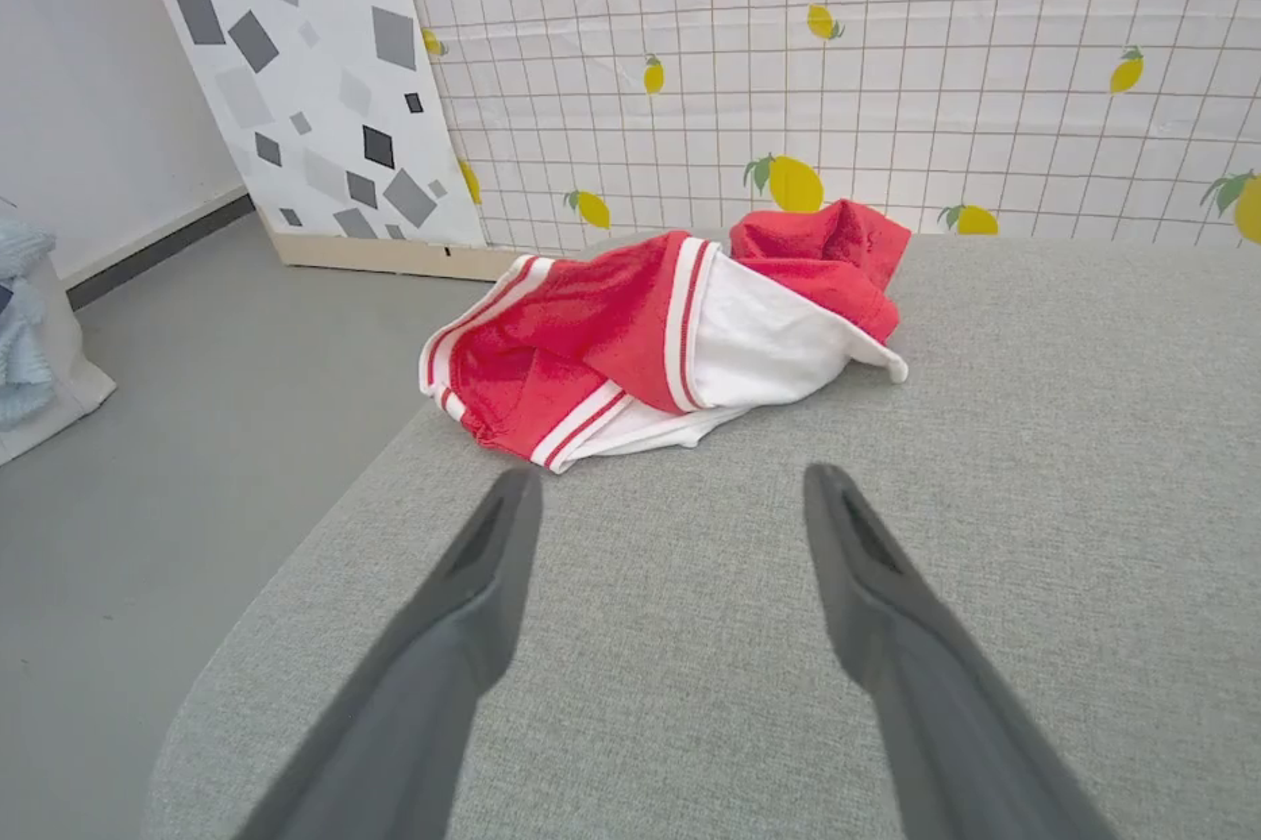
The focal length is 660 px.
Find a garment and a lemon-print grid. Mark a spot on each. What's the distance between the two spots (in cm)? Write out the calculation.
Garment: at (613, 351), depth ~ 32.7 cm
Lemon-print grid: at (944, 111), depth ~ 84.3 cm
Difference across the image ~ 55.4 cm
Depth difference = 84.3 - 32.7 = 51.6 cm
Distance = sqrt(difference across the image**2 + depth difference**2) = sqrt(55.4**2 + 51.6**2) = 75.7 cm
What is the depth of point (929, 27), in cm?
79.1
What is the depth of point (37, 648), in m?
0.77
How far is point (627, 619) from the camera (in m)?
0.26
